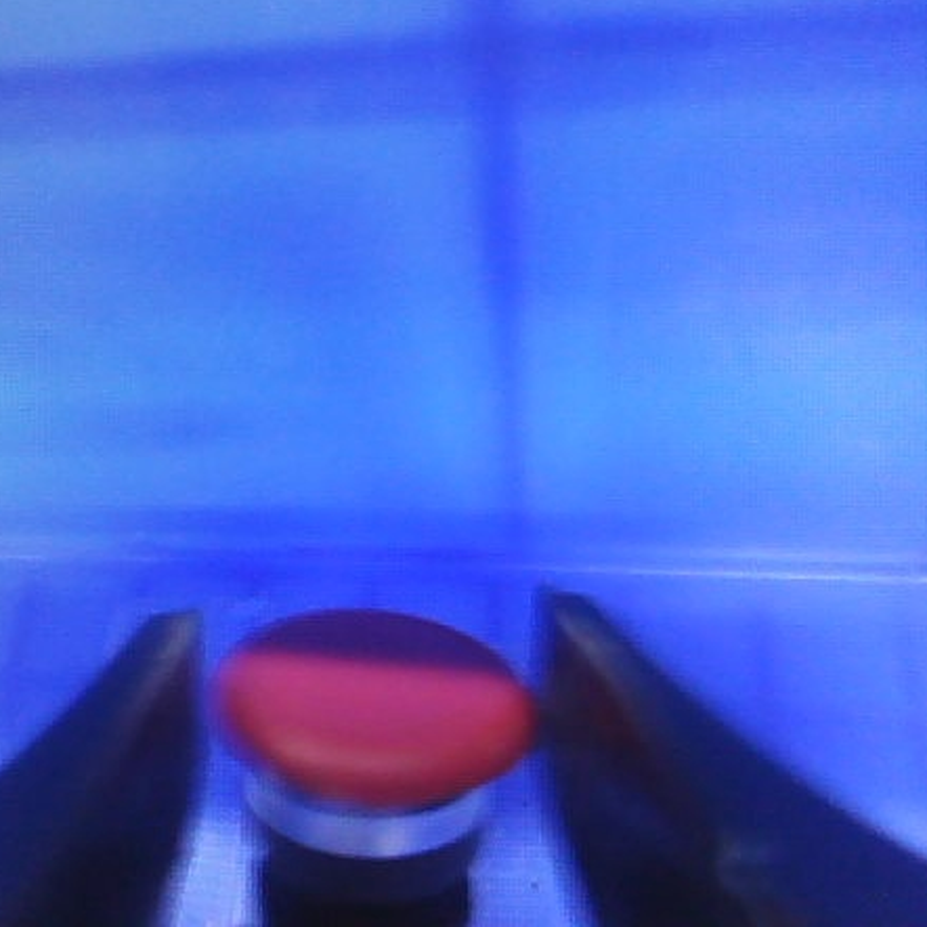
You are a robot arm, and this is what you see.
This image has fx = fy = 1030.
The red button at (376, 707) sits 0.5 inches from the gripper's fingertips.
